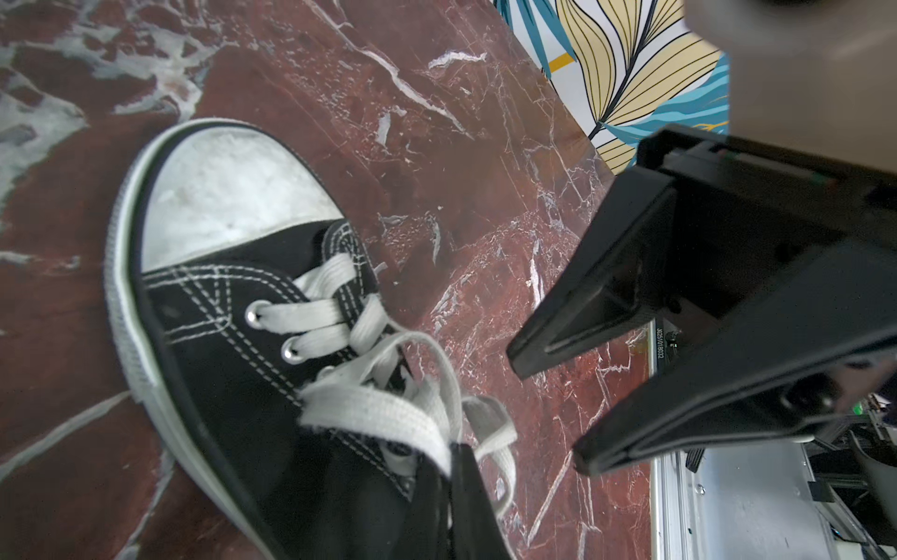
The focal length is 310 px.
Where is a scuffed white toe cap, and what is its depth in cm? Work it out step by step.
Pixel: (235, 189)
Edges: (209, 127), (242, 243)
Span in pixels = √((242 − 209)² + (243 − 127)²) = 121 px
Physical span ≈ 4.4 cm
Depth = focal length × physical span / span in pixels = 310 × 4.4 / 121 = 11.3 cm
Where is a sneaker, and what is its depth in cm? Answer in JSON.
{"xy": [259, 341], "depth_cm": 11.1}
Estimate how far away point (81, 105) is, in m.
0.13
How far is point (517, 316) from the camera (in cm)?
25.1
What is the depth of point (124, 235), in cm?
10.1
